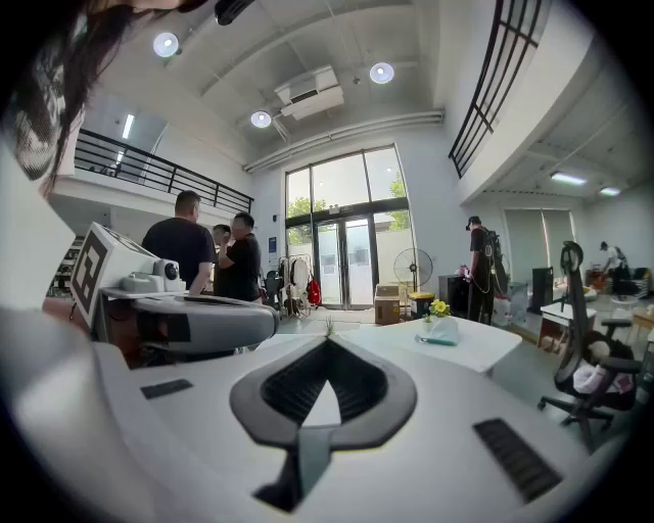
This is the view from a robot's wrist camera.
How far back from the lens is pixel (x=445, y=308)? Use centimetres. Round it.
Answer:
~67 centimetres
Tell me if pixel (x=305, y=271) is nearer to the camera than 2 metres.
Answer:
no
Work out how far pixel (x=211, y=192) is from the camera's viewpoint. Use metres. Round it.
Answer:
~3.39 metres
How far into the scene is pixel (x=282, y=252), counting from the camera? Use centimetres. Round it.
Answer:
~428 centimetres
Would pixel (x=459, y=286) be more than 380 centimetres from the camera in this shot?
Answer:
no
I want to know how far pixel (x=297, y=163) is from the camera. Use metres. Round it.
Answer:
~4.36 metres
